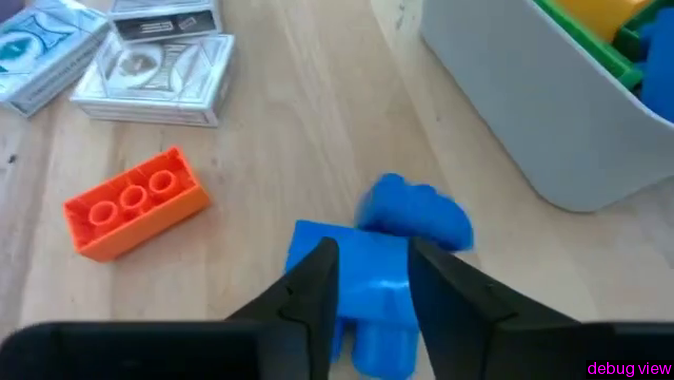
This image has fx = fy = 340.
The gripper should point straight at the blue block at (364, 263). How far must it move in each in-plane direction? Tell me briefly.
0.0 centimetres left and 2.3 centimetres down, roughly.
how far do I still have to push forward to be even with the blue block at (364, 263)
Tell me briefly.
Approx. 2.9 centimetres.
